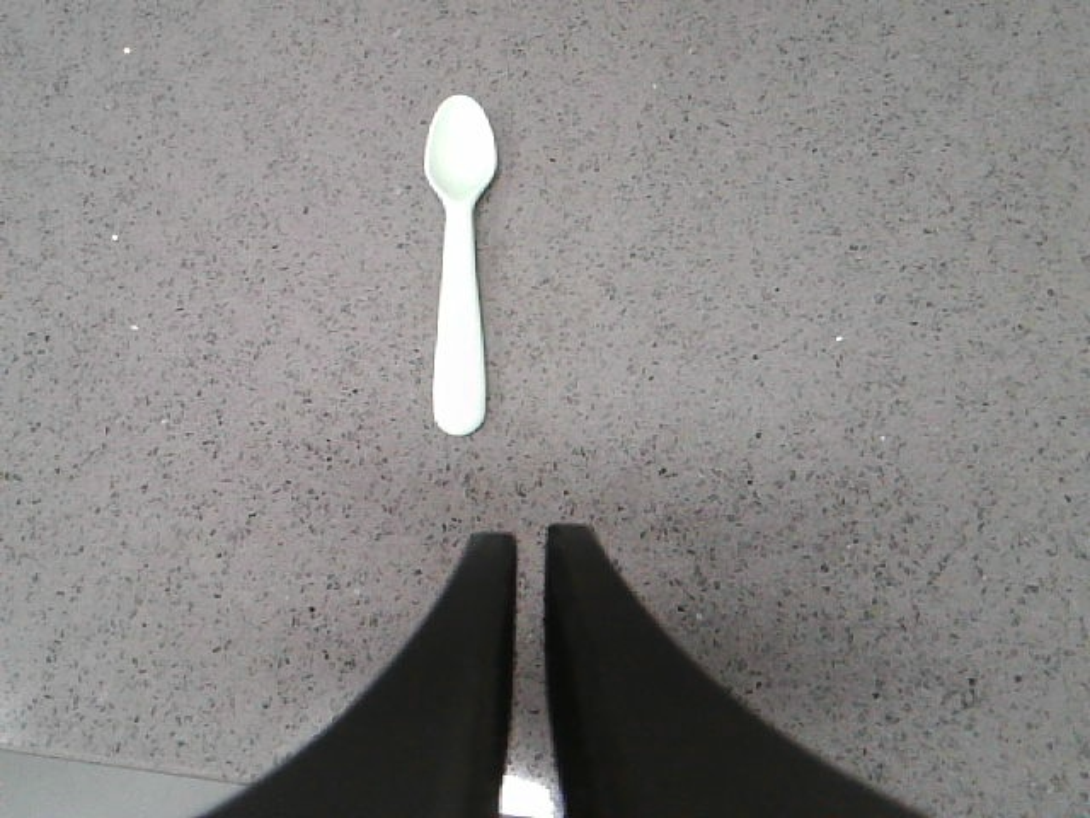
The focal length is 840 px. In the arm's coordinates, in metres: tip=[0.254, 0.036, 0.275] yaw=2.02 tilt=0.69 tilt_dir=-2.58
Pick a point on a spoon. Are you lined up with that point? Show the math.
Spoon: at (460, 154)
Spot straight below the gripper: (528, 583)
Offset right in the image ≈ -0.045 m
Offset up in the image ≈ 0.202 m
Image right, in the arm's axes = (cos(yaw), sin(yaw)) = (cos(2.02), sin(2.02)) = (-0.434, 0.901)
Image up, in the arm's axes = (-sin(yaw), cos(yaw)) = (-0.901, -0.434)
Move = offset right × image right + offset up × image up = -0.045 × (-0.434, 0.901) + 0.202 × (-0.901, -0.434) = (-0.162, -0.128) m
New position = tip + move = (0.254, 0.036) + (-0.162, -0.128) = (0.092, -0.092) m
Length of the move = √((-0.162)² + (-0.128)²) = 0.206 m
Lined up (within 0.02 m)? 0.206 ≥ 0.02, so no
